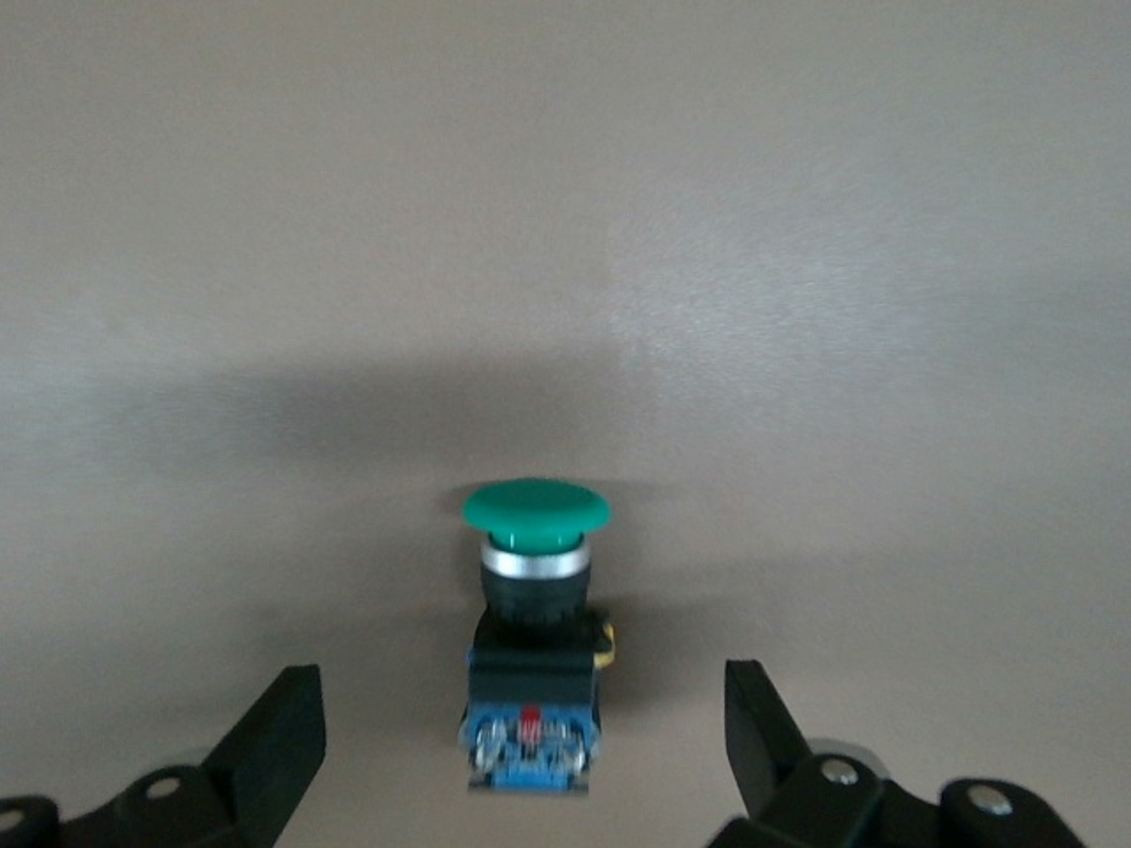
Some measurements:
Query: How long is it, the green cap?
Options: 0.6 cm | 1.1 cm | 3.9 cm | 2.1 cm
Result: 3.9 cm
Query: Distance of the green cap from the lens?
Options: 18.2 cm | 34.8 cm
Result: 18.2 cm
